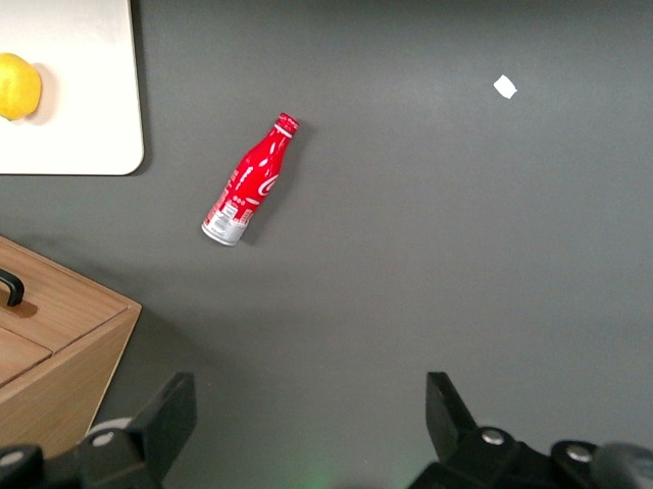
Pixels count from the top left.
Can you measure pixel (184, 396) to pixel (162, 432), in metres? It comes to 0.017 m.
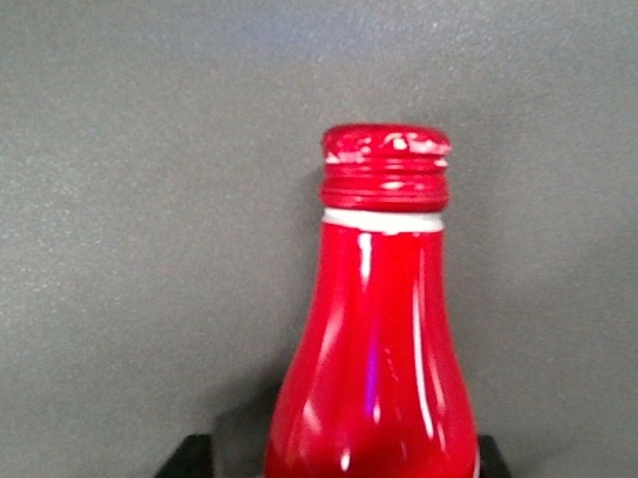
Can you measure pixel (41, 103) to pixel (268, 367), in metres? It comes to 0.091 m.
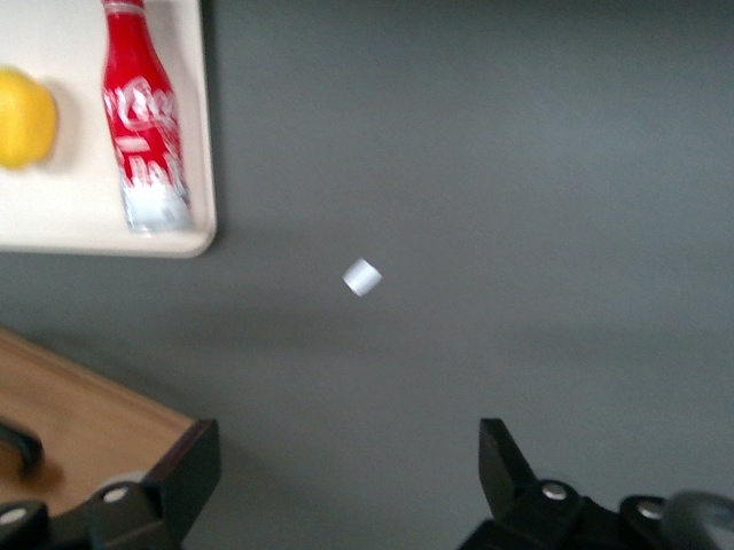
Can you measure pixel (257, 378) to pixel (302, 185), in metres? It comes to 0.203 m.
